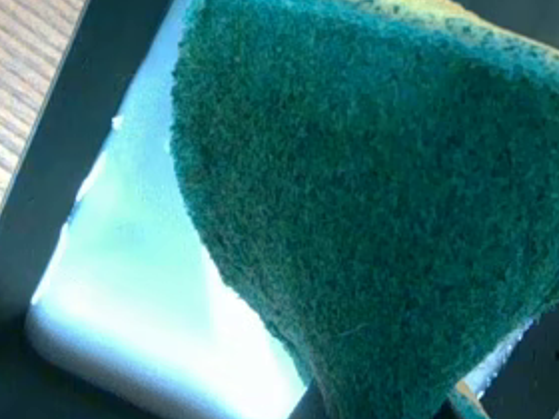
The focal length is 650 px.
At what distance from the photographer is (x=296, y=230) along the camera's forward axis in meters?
0.07

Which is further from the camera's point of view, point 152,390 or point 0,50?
point 152,390

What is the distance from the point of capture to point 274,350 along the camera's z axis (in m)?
0.26

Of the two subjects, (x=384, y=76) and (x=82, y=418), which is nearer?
(x=384, y=76)

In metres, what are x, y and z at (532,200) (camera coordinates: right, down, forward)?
(0.026, -0.001, 0.064)

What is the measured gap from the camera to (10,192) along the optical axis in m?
0.20

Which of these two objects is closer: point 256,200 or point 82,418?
point 256,200

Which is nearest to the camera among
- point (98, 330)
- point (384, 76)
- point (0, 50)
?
point (384, 76)

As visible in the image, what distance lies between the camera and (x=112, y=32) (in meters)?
0.21

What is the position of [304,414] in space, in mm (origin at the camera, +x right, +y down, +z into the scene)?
(3, 25, 80)

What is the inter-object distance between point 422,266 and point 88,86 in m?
0.17

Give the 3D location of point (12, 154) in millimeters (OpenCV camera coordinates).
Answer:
(-96, -20, 251)

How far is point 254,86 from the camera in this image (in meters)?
0.07

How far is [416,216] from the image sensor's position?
0.217ft

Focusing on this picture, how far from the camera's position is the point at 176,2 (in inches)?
8.69

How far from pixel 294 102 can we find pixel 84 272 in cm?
20.3

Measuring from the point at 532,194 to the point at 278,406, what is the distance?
0.700ft

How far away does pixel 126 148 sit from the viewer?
23.9cm

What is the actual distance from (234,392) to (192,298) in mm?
42

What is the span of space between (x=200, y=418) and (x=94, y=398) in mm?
41

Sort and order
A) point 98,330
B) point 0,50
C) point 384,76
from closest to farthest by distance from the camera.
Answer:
point 384,76, point 0,50, point 98,330

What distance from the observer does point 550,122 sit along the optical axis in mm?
63

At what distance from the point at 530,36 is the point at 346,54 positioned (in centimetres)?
16.5
